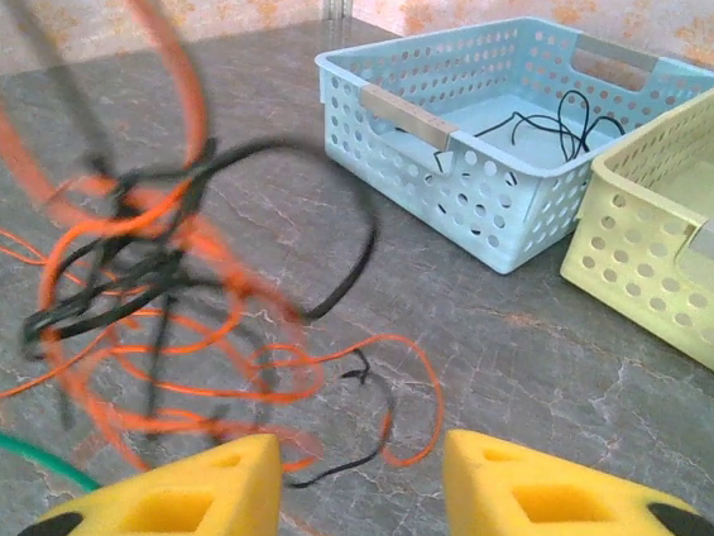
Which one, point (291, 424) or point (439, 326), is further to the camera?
point (439, 326)

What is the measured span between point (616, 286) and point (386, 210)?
16.4 centimetres

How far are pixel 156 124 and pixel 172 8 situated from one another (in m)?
0.258

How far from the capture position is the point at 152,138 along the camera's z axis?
430 mm

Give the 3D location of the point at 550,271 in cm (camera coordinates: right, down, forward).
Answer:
(13.0, 0.2, 33.2)

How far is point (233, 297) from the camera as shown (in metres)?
0.292

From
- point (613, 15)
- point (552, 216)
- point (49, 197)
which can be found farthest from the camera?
point (613, 15)

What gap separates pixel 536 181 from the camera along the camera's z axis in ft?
0.870

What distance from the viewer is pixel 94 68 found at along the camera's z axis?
538 mm

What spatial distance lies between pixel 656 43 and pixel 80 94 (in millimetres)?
571

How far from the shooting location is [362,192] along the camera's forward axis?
1.270 feet

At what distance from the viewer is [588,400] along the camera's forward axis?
0.255 m

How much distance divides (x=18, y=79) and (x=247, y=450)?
58.0 cm

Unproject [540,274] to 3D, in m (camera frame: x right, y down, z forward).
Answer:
(0.122, 0.005, 0.328)

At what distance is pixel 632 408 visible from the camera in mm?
253

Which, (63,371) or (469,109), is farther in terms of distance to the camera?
(469,109)

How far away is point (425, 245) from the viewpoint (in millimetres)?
342

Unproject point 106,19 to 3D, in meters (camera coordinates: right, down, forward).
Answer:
(-0.292, -0.289, 0.571)

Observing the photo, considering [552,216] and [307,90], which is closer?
[552,216]

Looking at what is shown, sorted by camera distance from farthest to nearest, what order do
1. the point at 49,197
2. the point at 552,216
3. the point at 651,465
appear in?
1. the point at 49,197
2. the point at 552,216
3. the point at 651,465

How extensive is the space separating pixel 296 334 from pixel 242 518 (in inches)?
8.11

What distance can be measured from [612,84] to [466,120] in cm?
14.4

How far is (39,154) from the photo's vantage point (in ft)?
1.301
